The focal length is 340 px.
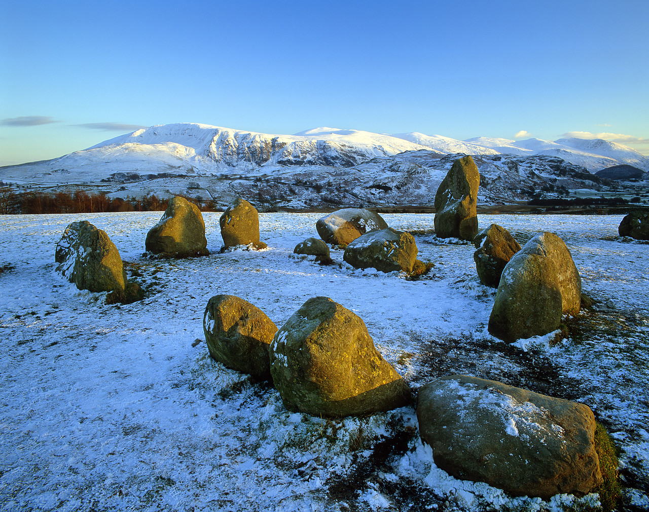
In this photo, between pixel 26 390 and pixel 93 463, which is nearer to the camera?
pixel 93 463

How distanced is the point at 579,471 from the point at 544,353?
3.71m

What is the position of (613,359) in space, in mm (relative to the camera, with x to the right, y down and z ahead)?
(5543, 1987, 6453)

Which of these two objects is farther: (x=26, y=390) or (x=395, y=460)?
(x=26, y=390)

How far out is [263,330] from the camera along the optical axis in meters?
6.04

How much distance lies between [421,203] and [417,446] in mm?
77762

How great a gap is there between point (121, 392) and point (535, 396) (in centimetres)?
628

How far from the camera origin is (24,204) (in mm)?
30562

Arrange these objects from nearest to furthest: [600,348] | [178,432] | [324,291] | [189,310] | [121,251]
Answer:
[178,432], [600,348], [189,310], [324,291], [121,251]

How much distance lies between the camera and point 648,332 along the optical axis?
742cm

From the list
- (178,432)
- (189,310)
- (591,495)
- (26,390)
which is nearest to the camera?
(591,495)

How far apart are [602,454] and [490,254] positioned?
681 centimetres

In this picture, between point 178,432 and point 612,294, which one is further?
point 612,294

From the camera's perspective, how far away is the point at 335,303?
5062 millimetres

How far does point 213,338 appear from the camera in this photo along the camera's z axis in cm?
598

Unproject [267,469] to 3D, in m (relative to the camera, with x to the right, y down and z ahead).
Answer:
(-0.69, 2.62, 4.12)

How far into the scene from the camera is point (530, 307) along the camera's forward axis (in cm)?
708

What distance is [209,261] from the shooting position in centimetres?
1438

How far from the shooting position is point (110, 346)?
7168 mm

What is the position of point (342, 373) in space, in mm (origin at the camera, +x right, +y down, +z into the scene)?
(244, 1596, 4559)

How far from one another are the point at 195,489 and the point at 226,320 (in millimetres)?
2522

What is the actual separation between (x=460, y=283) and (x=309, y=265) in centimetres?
601

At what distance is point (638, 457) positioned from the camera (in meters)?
4.13
